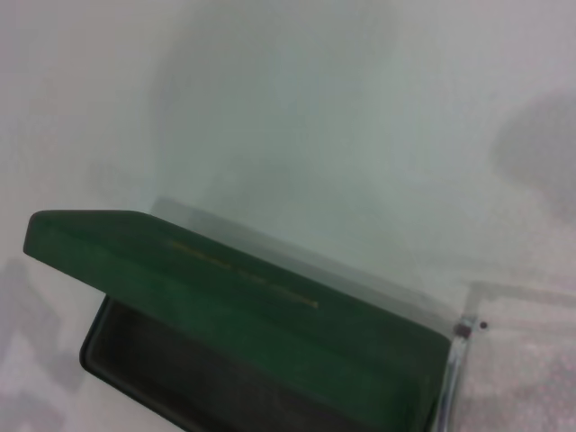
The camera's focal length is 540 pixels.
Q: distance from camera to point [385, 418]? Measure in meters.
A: 0.159
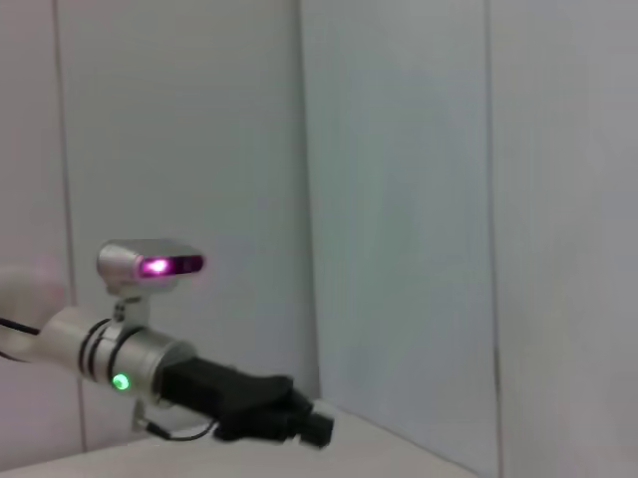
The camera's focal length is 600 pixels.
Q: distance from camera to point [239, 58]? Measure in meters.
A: 0.920
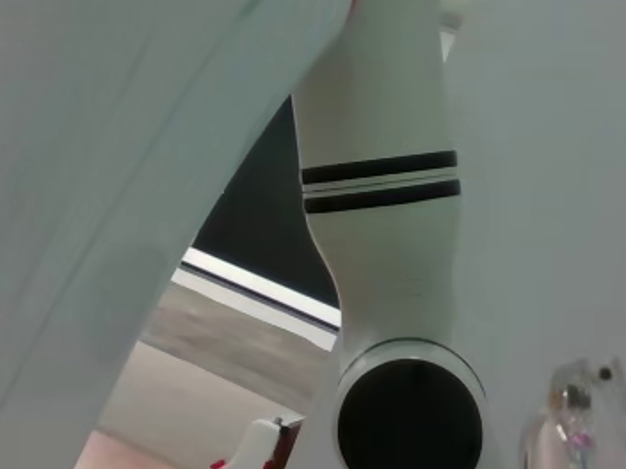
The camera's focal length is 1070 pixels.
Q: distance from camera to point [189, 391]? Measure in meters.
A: 3.710
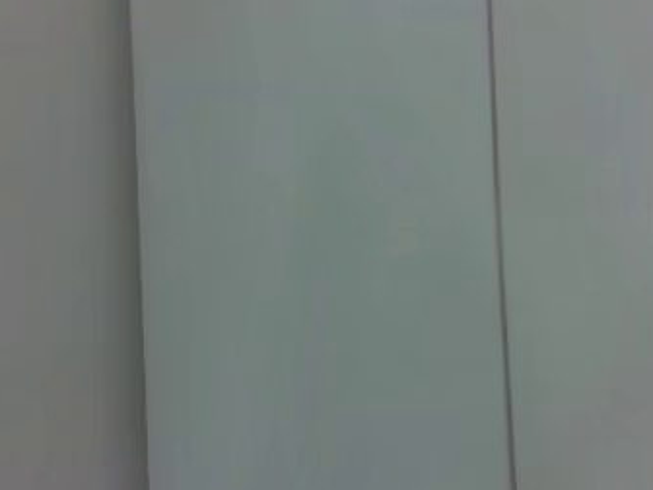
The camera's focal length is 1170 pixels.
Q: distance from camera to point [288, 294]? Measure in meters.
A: 0.756
